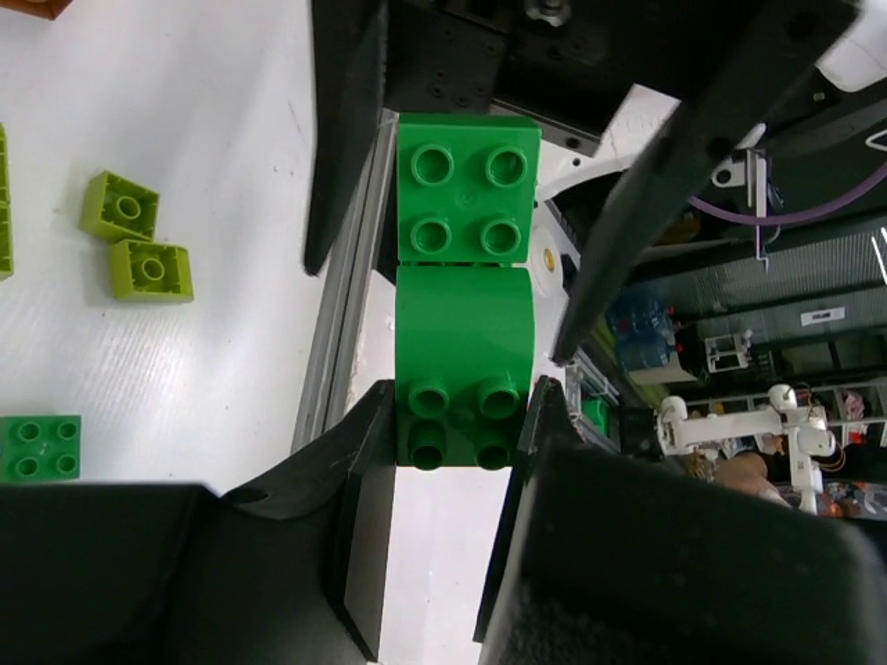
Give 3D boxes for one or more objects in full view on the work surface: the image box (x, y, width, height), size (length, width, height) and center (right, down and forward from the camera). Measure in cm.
lime green toy block: [109, 240, 85, 62], [3.9, 3.5, 2.2], [-17.6, -3.5, 32.1] cm

